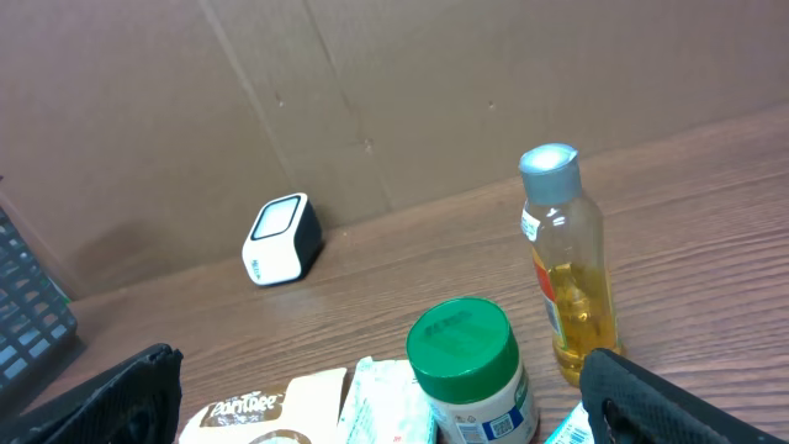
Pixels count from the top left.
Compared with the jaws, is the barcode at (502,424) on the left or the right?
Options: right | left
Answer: right
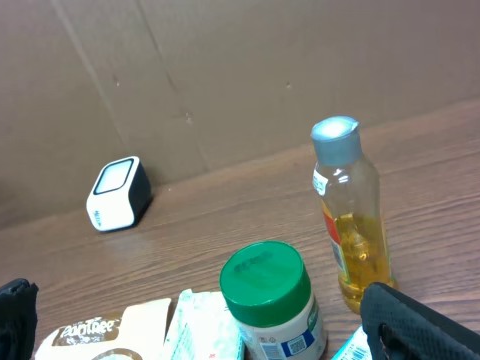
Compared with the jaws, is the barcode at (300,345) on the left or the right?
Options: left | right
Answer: right
